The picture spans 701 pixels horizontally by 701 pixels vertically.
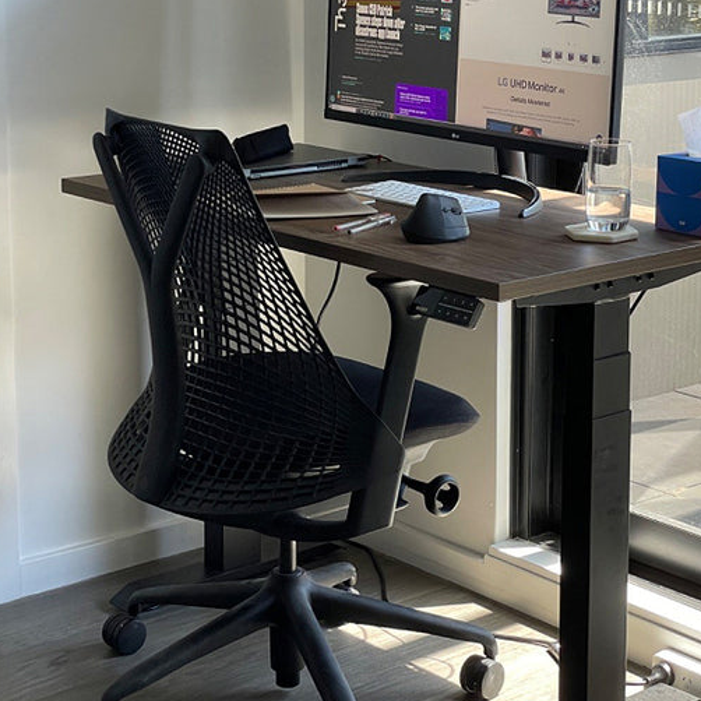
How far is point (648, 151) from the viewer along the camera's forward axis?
2838 millimetres

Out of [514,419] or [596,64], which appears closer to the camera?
[596,64]

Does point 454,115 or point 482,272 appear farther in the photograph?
point 454,115

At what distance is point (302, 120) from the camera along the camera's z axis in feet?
11.2

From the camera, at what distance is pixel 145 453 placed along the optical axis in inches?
94.5

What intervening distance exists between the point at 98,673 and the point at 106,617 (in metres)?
0.26

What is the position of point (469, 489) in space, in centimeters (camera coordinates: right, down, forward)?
(23, 27, 313)

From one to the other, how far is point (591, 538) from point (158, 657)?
72 cm

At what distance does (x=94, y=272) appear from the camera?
10.4ft

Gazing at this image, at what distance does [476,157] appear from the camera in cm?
302

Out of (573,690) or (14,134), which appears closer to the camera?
(573,690)

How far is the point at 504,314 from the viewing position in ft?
9.89

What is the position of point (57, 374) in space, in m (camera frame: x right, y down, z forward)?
(-0.57, 0.05, 3.15)

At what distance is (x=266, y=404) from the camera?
7.60ft

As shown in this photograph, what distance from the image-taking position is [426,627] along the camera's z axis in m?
2.67

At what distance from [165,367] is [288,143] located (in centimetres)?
81

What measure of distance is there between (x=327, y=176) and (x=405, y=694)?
916mm

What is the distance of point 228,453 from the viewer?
2347 millimetres

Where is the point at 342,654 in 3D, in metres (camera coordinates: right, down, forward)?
(-0.01, 0.54, 2.86)

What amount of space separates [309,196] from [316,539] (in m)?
0.57

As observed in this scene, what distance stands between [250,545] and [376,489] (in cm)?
90
